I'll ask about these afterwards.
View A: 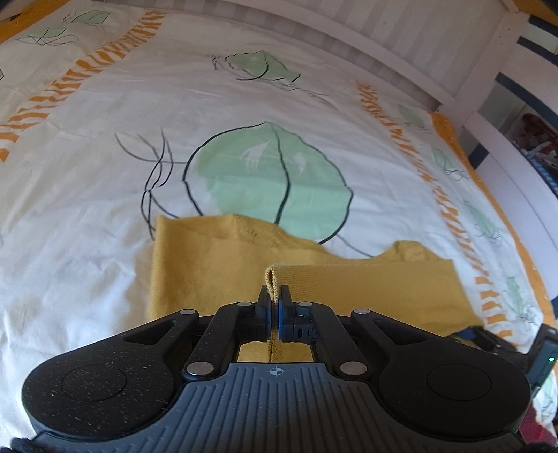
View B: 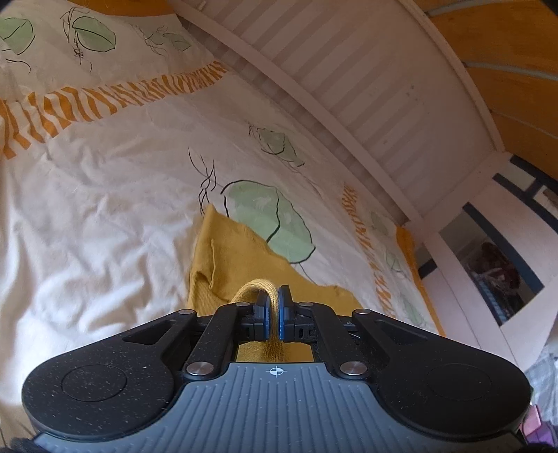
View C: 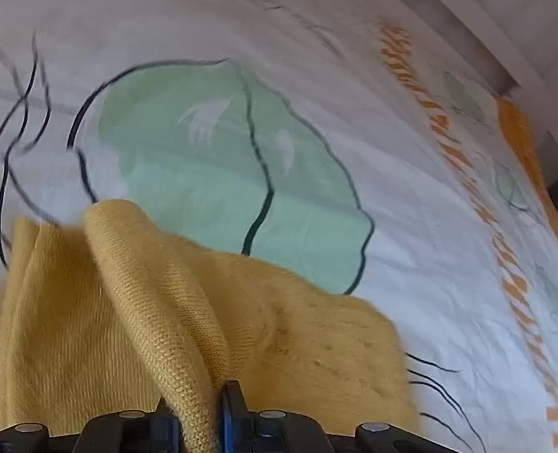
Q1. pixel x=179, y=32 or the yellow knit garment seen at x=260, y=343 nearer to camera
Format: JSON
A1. {"answer": "yellow knit garment seen at x=260, y=343"}

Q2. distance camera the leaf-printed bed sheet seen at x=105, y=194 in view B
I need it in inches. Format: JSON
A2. {"answer_in": 10.2}

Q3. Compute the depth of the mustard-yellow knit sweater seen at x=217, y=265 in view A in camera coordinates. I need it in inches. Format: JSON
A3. {"answer_in": 9.0}

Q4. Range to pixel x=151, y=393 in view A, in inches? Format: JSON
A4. {"answer_in": 1.9}

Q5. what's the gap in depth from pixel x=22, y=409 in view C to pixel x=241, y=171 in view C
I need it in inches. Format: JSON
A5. {"answer_in": 7.3}

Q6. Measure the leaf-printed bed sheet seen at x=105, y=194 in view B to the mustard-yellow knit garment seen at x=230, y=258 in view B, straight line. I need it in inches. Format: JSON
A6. {"answer_in": 7.6}

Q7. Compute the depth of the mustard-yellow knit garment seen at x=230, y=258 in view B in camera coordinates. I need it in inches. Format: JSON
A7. {"answer_in": 14.3}

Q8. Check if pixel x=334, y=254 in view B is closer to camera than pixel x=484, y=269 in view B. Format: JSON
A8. {"answer": true}

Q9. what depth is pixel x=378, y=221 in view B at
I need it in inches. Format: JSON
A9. {"answer_in": 48.8}

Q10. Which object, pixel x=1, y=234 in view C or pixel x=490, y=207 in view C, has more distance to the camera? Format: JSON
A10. {"answer": "pixel x=490, y=207 in view C"}

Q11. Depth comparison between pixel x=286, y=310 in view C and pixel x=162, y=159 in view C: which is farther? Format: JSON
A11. {"answer": "pixel x=162, y=159 in view C"}

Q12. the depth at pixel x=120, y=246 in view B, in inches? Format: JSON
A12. {"answer_in": 9.4}

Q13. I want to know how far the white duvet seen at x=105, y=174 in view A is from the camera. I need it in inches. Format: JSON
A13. {"answer_in": 9.5}

